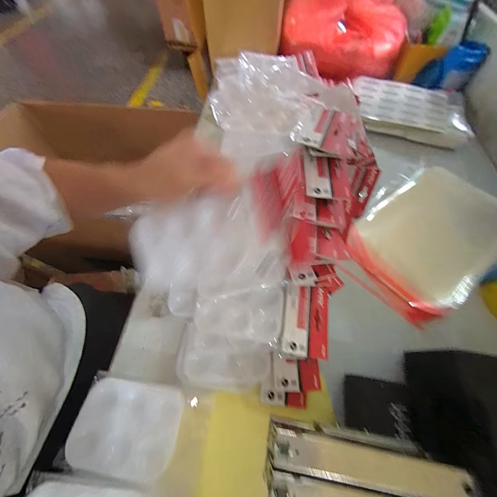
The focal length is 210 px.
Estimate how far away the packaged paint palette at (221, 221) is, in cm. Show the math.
Edges: (131, 250), (291, 194)
Physical size ≈ 17.9 cm
Apparent size = sqrt((291 - 131)^2 + (250 - 194)^2) = 170 px
Distance = focal length * physical size / apparent size = 210 * 17.9 / 170 = 22.1 cm
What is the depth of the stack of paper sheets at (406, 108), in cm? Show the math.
Edges: (359, 105), (469, 126)
Physical size ≈ 30.4 cm
Apparent size = sqrt((469 - 359)^2 + (126 - 105)^2) = 112 px
Distance = focal length * physical size / apparent size = 210 * 30.4 / 112 = 57.0 cm
